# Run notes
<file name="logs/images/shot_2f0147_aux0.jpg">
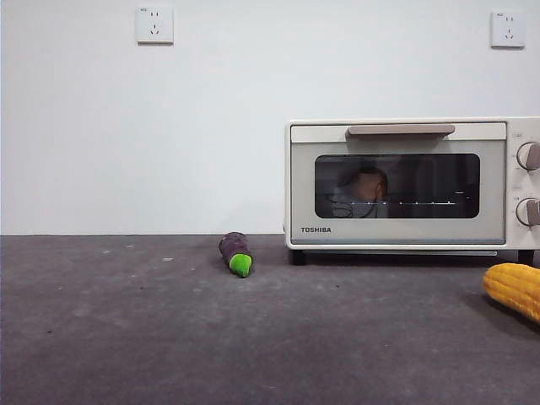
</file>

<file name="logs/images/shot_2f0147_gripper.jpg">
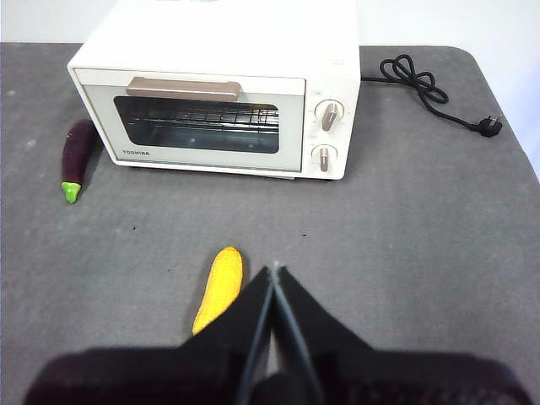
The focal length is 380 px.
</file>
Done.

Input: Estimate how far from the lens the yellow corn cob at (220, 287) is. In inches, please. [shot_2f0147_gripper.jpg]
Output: 17.6
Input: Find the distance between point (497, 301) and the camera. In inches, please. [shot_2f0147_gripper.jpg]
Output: 19.0
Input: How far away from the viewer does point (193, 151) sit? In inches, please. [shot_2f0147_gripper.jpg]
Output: 22.3
